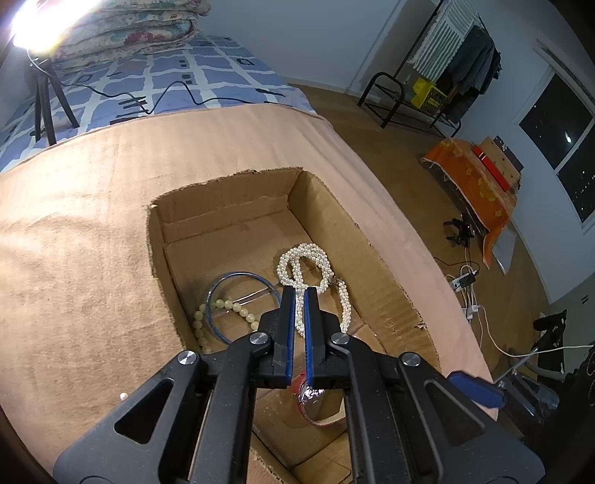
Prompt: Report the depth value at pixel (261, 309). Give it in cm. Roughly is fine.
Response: 20 cm or so.

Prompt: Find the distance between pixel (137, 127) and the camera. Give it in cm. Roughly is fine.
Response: Approximately 27 cm.

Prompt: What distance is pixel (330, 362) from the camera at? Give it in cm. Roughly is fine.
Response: It's about 7 cm away.

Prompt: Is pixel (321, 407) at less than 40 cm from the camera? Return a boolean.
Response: True

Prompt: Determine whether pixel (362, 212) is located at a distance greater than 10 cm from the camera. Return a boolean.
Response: True

